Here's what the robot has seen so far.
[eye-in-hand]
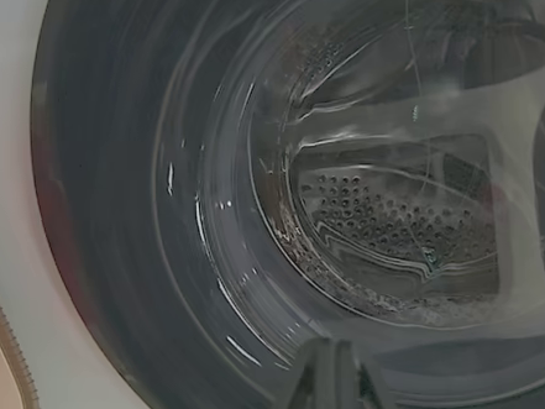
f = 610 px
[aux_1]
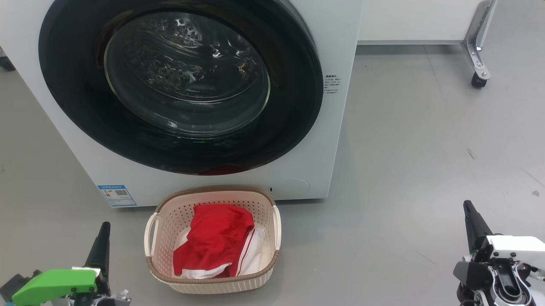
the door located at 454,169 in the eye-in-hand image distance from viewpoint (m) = 0.39
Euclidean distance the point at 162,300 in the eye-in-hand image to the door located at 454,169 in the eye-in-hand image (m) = 0.21
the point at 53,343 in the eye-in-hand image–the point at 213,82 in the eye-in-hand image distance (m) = 0.23
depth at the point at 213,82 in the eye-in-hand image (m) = 0.38
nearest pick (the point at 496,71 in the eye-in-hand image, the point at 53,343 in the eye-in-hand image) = point at 496,71 in the eye-in-hand image
